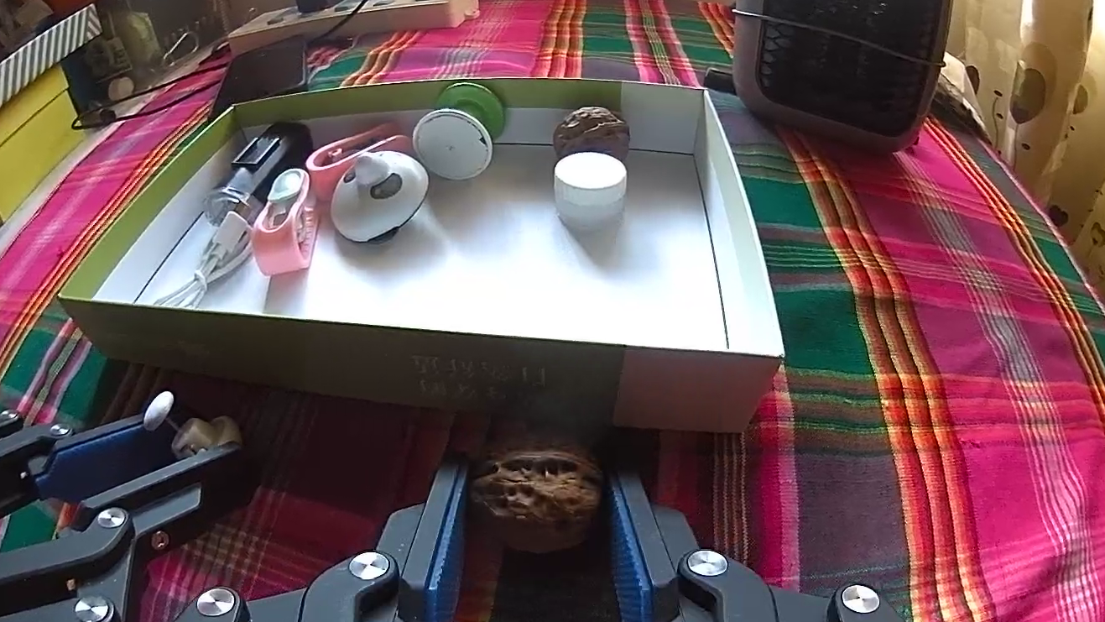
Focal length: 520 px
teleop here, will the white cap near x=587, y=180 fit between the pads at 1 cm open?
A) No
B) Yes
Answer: A) No
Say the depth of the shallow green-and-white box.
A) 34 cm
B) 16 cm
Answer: B) 16 cm
